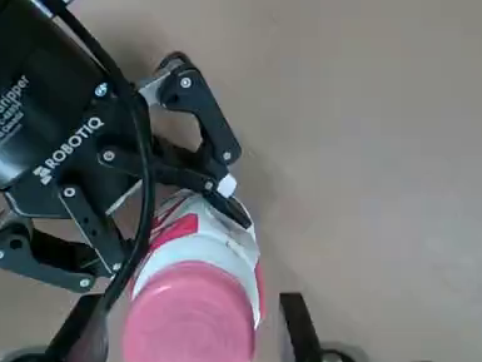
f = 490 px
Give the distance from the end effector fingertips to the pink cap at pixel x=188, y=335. ~1.1 cm
